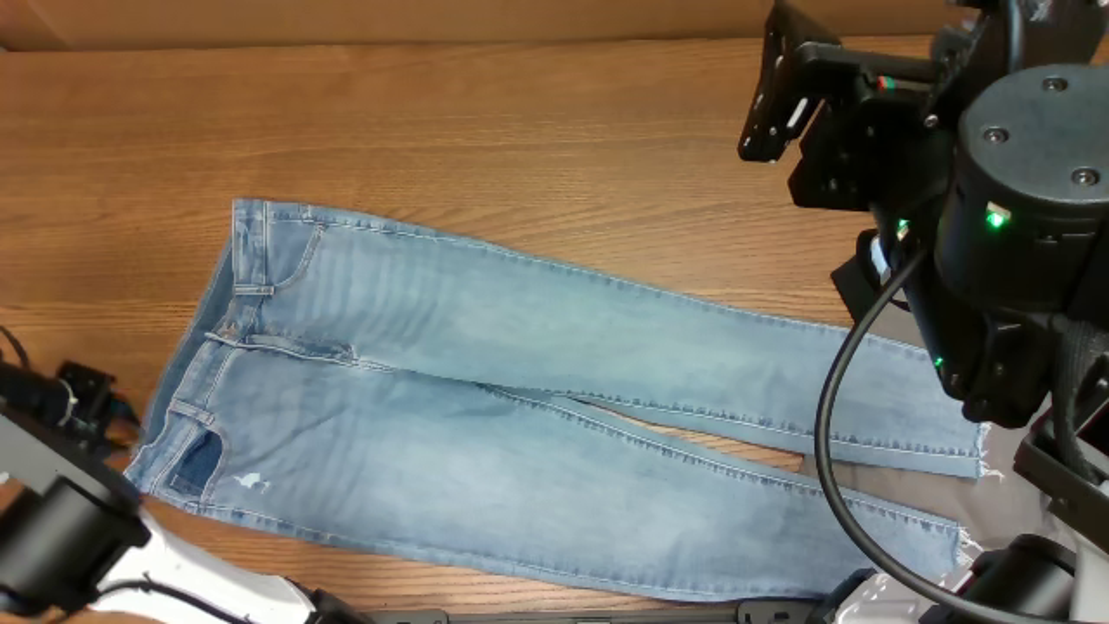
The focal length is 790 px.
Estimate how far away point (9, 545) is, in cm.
47.5
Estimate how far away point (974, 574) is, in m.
0.509
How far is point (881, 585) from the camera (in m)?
0.653
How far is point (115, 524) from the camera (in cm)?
50.4
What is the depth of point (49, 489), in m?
0.487
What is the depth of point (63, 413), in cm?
74.3
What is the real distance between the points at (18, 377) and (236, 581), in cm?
28.8
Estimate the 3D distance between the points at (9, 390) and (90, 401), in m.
0.093
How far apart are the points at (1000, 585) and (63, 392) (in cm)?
78.4
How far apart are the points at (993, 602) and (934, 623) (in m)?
0.039
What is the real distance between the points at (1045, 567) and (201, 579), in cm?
55.4
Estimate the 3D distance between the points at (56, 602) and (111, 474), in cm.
8.2
